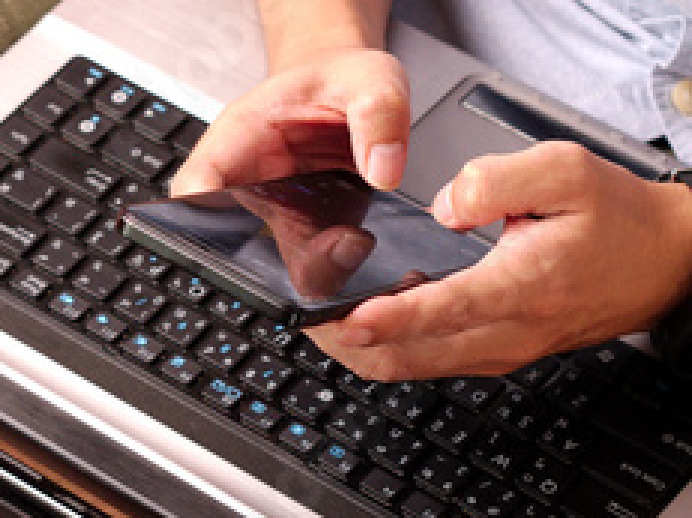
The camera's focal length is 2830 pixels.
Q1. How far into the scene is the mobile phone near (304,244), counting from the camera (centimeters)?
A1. Approximately 105.1 centimeters

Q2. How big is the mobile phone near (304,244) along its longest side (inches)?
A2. Approximately 5.3 inches

